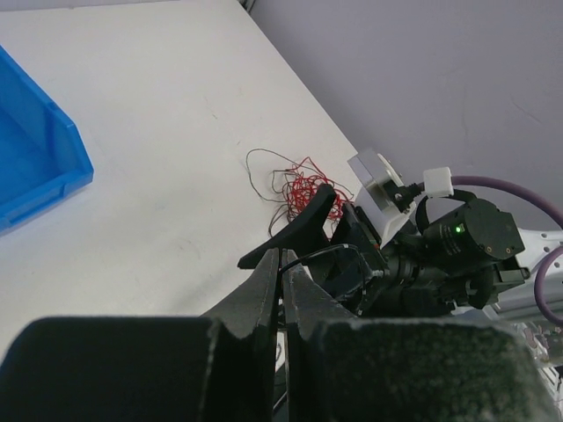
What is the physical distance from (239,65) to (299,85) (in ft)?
0.51

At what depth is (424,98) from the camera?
737mm

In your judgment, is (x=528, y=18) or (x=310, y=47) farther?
(x=310, y=47)

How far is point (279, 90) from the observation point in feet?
2.58

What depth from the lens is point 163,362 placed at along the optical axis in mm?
31

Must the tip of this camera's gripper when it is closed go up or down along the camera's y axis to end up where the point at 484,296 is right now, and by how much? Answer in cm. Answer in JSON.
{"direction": "down", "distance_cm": 6.5}

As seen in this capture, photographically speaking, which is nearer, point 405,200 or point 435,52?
point 405,200

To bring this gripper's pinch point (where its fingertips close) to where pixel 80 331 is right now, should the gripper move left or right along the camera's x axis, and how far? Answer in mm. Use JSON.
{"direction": "left", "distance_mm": 18}

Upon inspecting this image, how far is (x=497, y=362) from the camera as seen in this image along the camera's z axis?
3.1 centimetres

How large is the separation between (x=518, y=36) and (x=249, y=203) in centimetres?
55.0

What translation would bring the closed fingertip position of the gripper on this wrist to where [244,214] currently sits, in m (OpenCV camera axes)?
(-0.065, -0.020, 0.452)

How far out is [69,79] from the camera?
0.54 m

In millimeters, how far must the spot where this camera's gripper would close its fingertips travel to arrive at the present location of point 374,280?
143

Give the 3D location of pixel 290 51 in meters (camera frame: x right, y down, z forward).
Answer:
(0.018, -0.427, 0.888)

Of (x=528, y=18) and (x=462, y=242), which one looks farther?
(x=528, y=18)

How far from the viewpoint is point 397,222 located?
28.9 cm

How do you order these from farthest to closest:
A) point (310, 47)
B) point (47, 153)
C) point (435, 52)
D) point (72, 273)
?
point (310, 47) > point (435, 52) > point (47, 153) > point (72, 273)

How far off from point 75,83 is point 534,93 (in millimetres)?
787

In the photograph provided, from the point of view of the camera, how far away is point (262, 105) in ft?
2.42

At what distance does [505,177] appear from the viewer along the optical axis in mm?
707

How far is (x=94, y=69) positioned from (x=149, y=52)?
11.6 centimetres

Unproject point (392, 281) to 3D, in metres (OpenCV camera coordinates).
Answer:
(0.100, 0.060, 0.317)

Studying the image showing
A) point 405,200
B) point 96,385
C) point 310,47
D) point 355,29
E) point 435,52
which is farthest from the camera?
point 310,47

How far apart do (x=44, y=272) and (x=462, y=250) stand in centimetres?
46.6

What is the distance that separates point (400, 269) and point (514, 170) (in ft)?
1.77

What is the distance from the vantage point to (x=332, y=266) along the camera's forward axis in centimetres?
34.2

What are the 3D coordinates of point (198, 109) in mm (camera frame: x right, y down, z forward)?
(-160, -201, 647)
